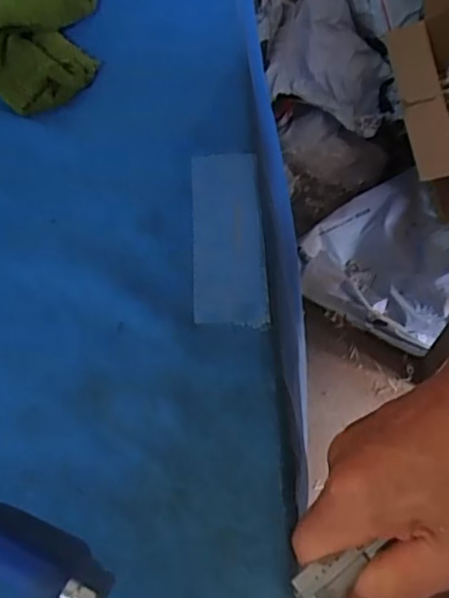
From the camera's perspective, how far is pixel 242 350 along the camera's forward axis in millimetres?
321

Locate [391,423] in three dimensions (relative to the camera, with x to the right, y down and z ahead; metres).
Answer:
(0.074, 0.055, 0.264)

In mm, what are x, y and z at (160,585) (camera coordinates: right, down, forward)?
(-30, 133, 280)

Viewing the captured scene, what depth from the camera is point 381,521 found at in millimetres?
247

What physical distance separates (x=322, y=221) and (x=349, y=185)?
3.63 inches

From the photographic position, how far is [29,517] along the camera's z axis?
29.6 cm

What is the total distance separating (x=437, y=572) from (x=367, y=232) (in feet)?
2.710

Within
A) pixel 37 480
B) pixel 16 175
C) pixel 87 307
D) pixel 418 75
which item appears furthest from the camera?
pixel 418 75

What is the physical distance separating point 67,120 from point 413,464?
0.295 m

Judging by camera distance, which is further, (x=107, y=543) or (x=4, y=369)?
(x=4, y=369)

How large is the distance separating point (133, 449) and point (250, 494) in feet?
0.206

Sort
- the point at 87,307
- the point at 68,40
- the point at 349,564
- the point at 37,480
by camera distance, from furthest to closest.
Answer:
1. the point at 68,40
2. the point at 87,307
3. the point at 37,480
4. the point at 349,564

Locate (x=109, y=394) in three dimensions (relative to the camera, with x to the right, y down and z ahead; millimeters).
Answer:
(-61, 50, 317)

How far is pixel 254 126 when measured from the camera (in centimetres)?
38.8

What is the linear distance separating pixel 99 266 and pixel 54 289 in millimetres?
29

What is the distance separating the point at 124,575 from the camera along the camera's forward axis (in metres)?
0.282

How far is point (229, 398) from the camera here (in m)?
0.311

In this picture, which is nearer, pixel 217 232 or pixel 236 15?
pixel 217 232

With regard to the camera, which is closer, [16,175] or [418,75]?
[16,175]

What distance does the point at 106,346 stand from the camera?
1.076 ft

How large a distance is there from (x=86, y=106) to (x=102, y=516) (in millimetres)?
256

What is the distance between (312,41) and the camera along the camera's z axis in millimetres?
934

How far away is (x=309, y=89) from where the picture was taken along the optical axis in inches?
37.95
